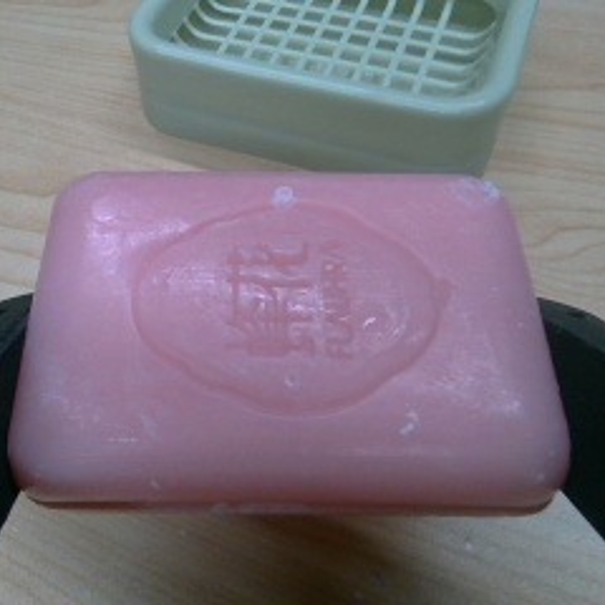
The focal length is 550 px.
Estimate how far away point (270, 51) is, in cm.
19.2
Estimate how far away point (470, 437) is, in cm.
6.9
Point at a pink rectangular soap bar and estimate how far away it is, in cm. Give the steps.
Position in the image: (291, 341)
Endpoints: (29, 339), (546, 345)
Span in the image = √((546 − 29)² + (345 − 339)²) = 517 px
Physical span ≈ 7.2 cm
Distance = focal length × physical span ÷ span in the image = 550 × 7.2 ÷ 517 = 7.7 cm
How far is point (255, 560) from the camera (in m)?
0.125
